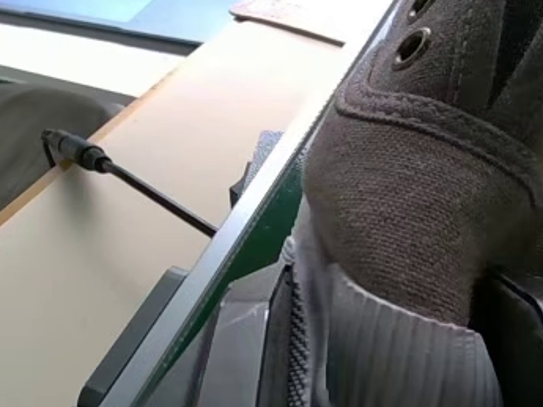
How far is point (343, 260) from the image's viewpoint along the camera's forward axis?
8.5 centimetres

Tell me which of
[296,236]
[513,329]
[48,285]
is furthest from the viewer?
[48,285]

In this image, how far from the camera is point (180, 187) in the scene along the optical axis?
0.249 m

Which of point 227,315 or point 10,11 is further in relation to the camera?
point 10,11

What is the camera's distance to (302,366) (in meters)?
0.085

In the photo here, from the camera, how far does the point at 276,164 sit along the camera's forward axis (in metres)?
0.165

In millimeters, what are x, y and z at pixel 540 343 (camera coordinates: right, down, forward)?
(32, 17, 69)

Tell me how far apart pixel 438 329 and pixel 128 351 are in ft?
0.239

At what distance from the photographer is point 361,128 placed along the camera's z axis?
0.091 metres

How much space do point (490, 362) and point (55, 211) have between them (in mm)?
201

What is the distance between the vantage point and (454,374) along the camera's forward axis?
0.244 feet

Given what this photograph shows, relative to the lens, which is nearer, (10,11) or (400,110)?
(400,110)

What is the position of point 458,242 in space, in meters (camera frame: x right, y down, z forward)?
(0.025, 0.005, 0.082)

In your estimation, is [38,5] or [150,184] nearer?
[150,184]

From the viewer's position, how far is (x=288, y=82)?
0.298 metres

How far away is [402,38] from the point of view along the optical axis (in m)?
0.095

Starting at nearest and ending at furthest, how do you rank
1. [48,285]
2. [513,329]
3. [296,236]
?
[513,329], [296,236], [48,285]

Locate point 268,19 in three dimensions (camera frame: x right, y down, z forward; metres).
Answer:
(-0.001, -0.096, 0.336)

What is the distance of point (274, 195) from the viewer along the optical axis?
6.21 inches

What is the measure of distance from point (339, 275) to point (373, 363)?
14 mm

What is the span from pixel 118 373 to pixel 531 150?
0.284 feet

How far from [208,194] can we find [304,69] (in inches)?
3.74

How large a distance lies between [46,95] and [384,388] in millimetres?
440
